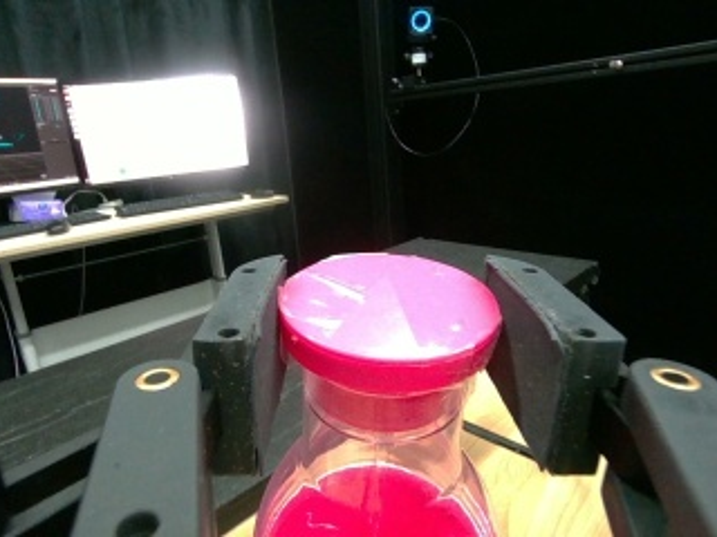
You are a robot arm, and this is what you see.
what depth is pixel <182, 249> at 7 ft
Kindly provide the distance between pixel <207, 274> and the pink lid at <388, 316>. 7 ft
How far is pixel <12, 92> from me, looking through this camera? 5 ft
Give me the depth of pixel <178, 236>. 6 ft
